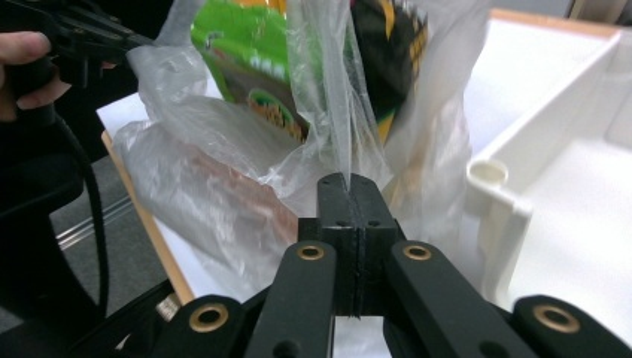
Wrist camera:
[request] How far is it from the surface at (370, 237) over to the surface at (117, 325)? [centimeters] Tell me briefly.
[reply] The surface at (117, 325) lies at a distance from the surface at (370, 237) of about 46.5 centimeters.
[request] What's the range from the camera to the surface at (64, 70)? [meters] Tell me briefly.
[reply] Seen from the camera, the surface at (64, 70) lies at a depth of 0.270 meters.
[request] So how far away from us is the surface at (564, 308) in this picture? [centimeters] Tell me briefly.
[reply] The estimated depth of the surface at (564, 308) from the camera is 5.5 centimeters.
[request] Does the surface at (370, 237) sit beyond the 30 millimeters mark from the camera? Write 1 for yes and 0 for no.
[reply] 1
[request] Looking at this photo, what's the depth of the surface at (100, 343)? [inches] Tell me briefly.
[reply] The surface at (100, 343) is at a depth of 15.7 inches.
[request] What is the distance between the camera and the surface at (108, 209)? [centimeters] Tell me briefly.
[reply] The surface at (108, 209) sits 127.8 centimeters from the camera.
